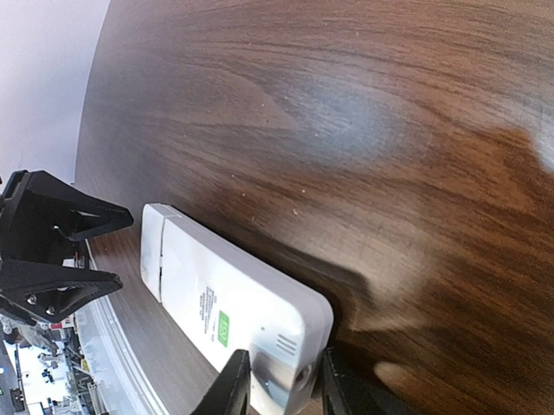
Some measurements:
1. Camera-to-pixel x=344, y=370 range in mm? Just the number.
73
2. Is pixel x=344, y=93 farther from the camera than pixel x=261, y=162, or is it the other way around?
pixel x=261, y=162
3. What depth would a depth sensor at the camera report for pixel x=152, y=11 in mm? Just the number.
226
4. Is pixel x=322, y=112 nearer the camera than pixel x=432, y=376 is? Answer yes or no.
No
